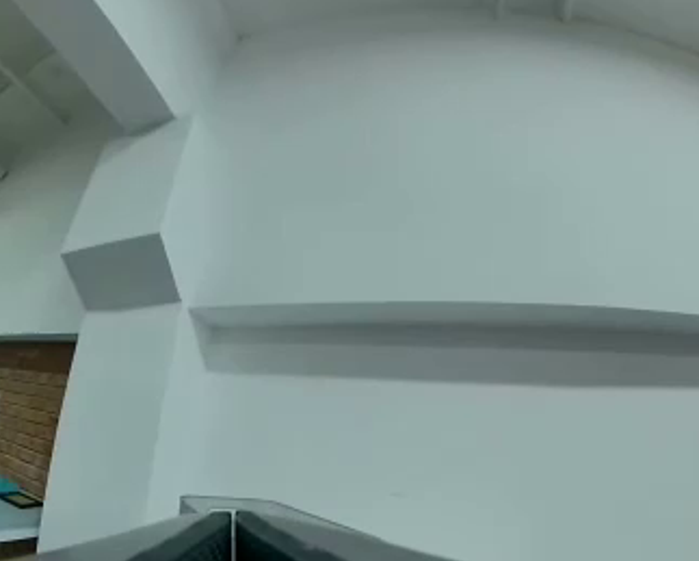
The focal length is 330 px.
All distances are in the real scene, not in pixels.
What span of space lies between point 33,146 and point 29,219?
1013mm

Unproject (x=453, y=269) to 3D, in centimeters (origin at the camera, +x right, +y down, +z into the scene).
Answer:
(24.5, -2.9, 81.9)

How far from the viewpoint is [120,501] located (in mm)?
532

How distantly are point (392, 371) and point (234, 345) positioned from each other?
45.8 cm

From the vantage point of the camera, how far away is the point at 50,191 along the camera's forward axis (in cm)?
132.8

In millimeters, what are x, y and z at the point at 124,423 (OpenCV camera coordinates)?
(-556, 352, 637)

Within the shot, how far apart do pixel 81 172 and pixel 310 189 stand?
1333mm

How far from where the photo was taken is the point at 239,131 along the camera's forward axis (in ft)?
3.832

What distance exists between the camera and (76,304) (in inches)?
36.27

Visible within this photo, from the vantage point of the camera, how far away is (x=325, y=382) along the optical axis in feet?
2.805

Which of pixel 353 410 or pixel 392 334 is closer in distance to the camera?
pixel 353 410

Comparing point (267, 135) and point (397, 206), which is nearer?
point (397, 206)

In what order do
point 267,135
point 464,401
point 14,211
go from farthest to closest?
point 14,211 → point 267,135 → point 464,401

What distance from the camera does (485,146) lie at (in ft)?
3.326

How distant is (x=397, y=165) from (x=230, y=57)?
1.169m

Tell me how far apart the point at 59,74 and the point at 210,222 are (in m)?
1.810

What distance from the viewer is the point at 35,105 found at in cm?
153.9

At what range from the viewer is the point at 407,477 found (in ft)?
2.391

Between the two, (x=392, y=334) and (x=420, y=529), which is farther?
(x=392, y=334)

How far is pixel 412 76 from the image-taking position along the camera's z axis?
1219 mm

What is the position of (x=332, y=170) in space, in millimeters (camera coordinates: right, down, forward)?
(-42, -329, 1009)

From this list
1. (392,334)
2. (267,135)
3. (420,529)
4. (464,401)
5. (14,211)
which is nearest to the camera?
(420,529)

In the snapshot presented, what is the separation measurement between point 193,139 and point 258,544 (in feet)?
3.684
